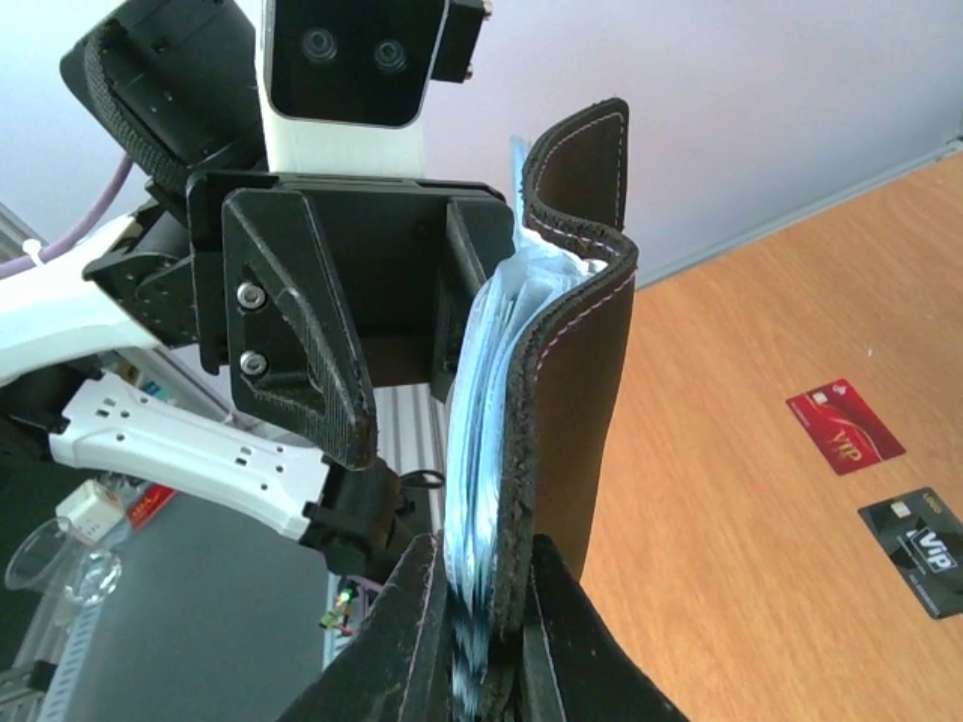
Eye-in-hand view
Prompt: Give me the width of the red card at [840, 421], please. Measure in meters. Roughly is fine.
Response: It's about 0.05 m across.

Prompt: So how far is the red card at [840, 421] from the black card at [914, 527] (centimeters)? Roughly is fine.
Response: Somewhere around 10 cm.

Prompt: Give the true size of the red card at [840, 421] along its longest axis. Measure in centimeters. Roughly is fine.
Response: I'd guess 8 cm.

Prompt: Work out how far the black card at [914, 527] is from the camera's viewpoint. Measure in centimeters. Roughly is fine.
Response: I'd estimate 42 cm.

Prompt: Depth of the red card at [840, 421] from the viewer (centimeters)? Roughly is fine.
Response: The red card at [840, 421] sits about 49 cm away.

